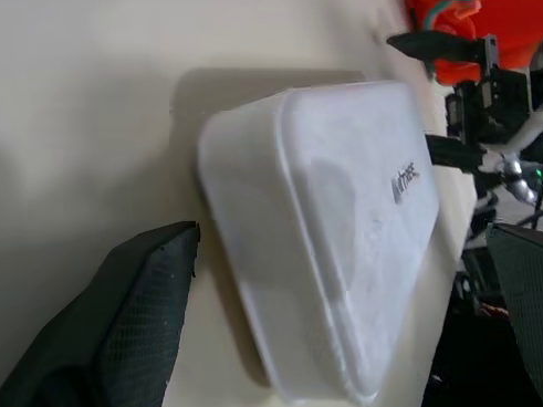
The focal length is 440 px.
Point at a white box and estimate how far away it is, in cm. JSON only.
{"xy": [316, 175], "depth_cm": 9.8}
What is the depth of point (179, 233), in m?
0.08
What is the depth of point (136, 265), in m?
0.07
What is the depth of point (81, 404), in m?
0.06
